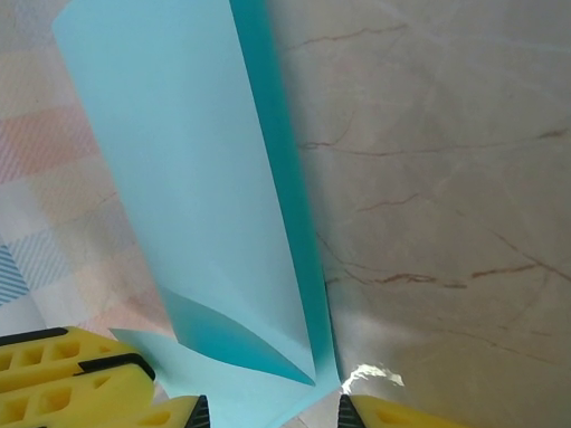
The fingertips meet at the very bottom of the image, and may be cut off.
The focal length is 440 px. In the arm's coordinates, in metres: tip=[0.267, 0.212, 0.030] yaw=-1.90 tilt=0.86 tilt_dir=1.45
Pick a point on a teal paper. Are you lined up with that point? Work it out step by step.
Teal paper: pixel (180, 93)
Where the gripper would land, going straight down: (334, 368)
Offset right in the picture ≈ -0.050 m
Offset up in the picture ≈ 0.055 m
Picture right, in the arm's axes = (cos(yaw), sin(yaw)) = (cos(-1.90), sin(-1.90)) = (-0.323, -0.946)
Picture up, in the arm's axes = (-sin(yaw), cos(yaw)) = (0.946, -0.323)
Move = offset right · picture right + offset up · picture up = -0.050 · (-0.323, -0.946) + 0.055 · (0.946, -0.323) = (0.068, 0.030) m
Target = tip + move = (0.267, 0.212) + (0.068, 0.030) = (0.335, 0.242) m
Distance to move = √(0.068² + 0.030²) = 0.074 m
Lined up (within 0.02 m)? 0.074 ≥ 0.02, so no
